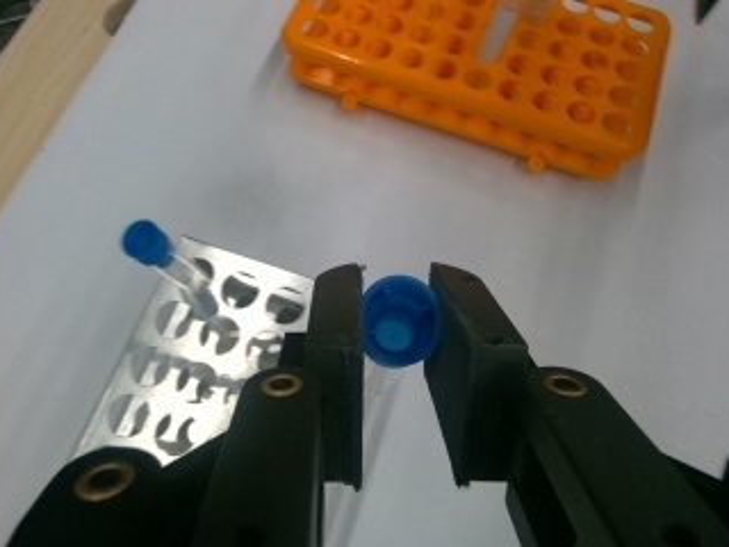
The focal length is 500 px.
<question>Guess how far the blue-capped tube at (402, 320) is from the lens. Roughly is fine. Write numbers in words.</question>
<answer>ten centimetres</answer>
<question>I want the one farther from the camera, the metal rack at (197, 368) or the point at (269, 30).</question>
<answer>the point at (269, 30)</answer>
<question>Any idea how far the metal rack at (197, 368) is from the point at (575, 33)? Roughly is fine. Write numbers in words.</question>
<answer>thirty-two centimetres</answer>
